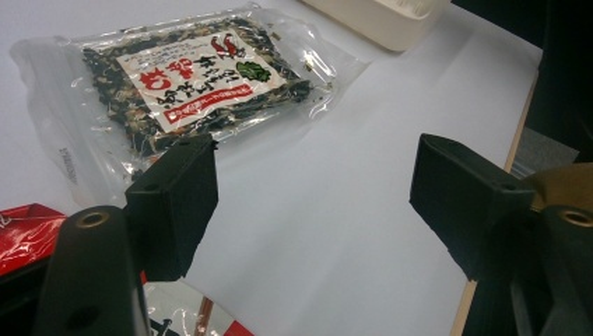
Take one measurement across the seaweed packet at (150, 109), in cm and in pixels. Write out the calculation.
Real span ~ 26.7 cm
Edge pixels: (36, 128), (355, 76)
Span in the image = sqrt((355 - 36)**2 + (128 - 76)**2) = 323 px
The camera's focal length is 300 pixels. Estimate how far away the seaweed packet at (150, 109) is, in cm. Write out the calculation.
Depth = focal length * real span / span in the image = 300 * 26.7 / 323 = 24.8 cm
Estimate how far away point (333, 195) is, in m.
0.248
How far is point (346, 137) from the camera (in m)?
0.286
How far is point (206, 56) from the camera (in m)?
0.288
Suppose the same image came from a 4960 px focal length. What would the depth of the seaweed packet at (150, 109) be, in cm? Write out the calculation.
Depth = focal length * real span / span in the image = 4960 * 26.7 / 323 = 410.0 cm
